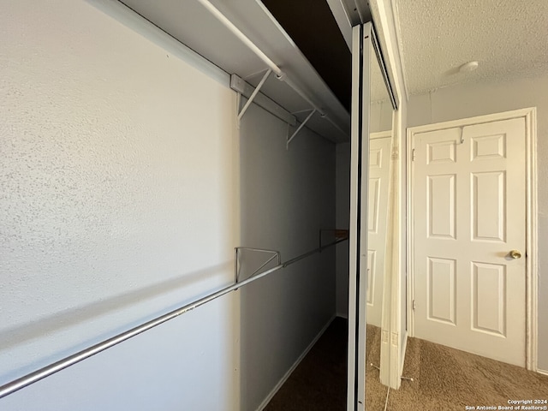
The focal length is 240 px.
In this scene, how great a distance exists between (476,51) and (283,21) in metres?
1.45

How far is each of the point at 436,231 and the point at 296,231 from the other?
4.65 ft

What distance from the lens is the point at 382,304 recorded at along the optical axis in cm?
141

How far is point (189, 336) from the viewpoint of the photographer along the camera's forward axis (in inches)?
45.4

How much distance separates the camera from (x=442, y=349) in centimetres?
223

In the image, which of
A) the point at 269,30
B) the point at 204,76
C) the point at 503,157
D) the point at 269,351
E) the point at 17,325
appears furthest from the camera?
the point at 503,157

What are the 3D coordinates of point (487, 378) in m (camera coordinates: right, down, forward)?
(1.68, 1.36, 1.87)

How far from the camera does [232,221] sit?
1.41 m

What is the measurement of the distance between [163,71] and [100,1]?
27 cm

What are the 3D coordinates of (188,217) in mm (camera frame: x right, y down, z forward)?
(-414, 60, 1155)

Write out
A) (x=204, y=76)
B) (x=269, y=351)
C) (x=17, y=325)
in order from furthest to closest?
(x=269, y=351), (x=204, y=76), (x=17, y=325)

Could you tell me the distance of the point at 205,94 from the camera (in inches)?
48.4

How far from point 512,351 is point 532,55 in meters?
2.35

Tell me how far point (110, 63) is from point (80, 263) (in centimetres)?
71

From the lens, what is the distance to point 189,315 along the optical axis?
1.15 meters

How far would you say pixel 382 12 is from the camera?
3.67 ft

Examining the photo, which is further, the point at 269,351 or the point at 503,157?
the point at 503,157

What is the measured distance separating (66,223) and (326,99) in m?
1.59

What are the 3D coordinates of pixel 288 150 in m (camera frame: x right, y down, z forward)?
(0.13, -0.46, 1.98)

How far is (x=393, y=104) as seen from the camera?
171cm

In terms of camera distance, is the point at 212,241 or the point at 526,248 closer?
the point at 212,241

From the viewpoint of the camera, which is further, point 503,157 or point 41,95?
point 503,157

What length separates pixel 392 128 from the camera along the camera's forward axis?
5.54 ft
